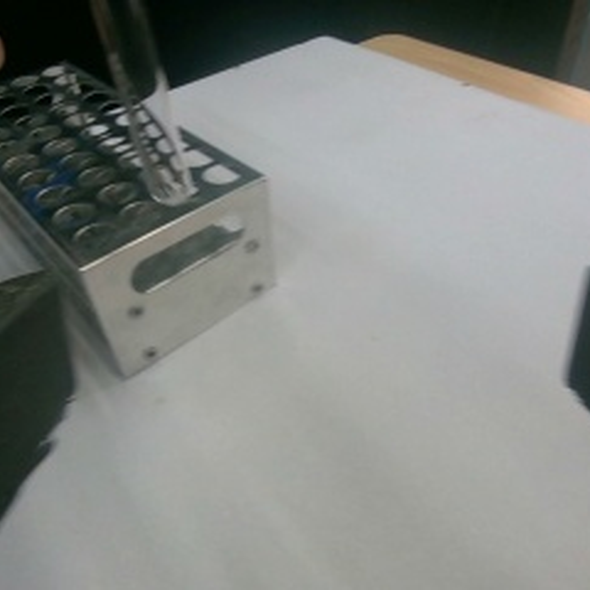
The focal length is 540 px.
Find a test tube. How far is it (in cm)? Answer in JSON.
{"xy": [124, 33], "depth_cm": 14.7}
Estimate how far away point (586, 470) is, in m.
0.22
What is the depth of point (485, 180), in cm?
37.6
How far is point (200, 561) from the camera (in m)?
0.20
